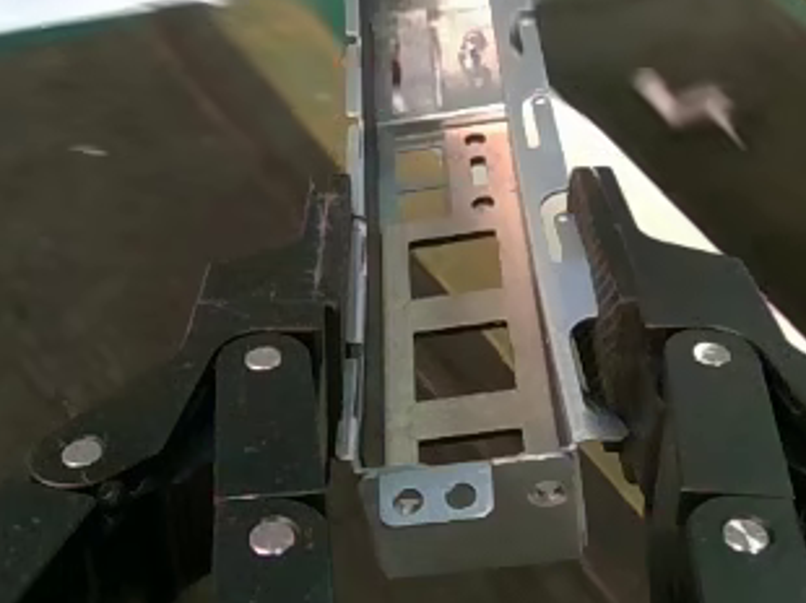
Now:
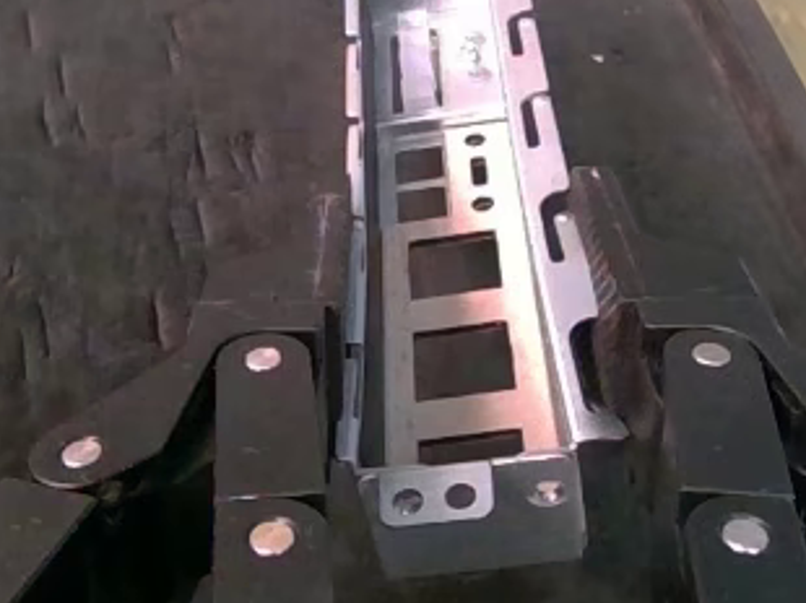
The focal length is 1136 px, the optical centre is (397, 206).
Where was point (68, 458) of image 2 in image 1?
on the gripper
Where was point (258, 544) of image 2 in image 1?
on the gripper
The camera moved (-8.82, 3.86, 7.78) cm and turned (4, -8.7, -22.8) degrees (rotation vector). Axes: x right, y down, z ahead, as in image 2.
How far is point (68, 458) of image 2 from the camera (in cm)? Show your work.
Match in image 1: it moves with the camera, so can't triangulate
Estimated depth ≈ 10.7 cm
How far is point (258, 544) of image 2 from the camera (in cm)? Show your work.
Match in image 1: it moves with the camera, so can't triangulate
Estimated depth ≈ 9.4 cm
